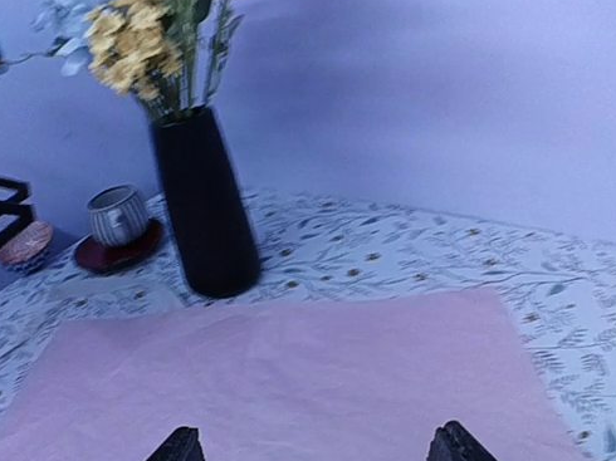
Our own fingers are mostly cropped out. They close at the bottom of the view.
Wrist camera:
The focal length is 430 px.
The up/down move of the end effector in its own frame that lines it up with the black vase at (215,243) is 12.4 cm down.
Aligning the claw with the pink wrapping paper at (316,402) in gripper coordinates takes 0.4 cm right and 19.3 cm down.
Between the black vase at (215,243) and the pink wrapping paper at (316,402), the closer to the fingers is the pink wrapping paper.
